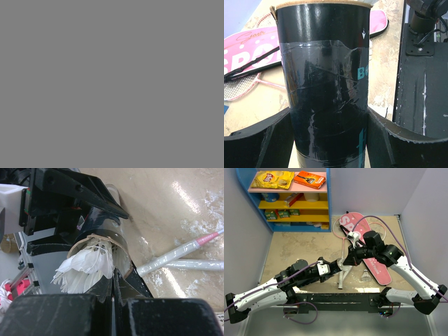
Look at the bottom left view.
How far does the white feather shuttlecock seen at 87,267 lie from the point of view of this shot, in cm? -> Approx. 12.3 cm.
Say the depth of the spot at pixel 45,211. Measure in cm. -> Approx. 17.7 cm.
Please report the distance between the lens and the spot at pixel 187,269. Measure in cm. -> Approx. 35.9 cm.
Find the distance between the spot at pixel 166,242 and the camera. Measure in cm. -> Approx. 38.9 cm.
